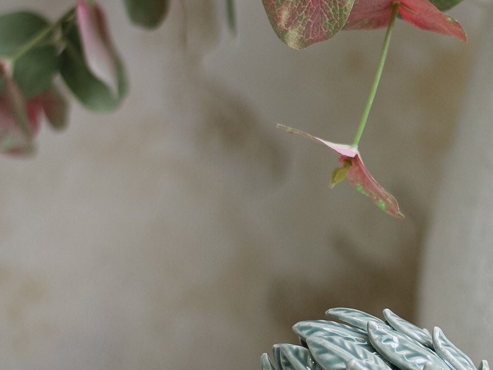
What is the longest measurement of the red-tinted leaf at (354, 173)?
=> 5.8 centimetres or so.
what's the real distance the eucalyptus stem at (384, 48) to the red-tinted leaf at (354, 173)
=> I'd say 5.2 centimetres.
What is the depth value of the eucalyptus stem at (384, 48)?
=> 59.3 centimetres.
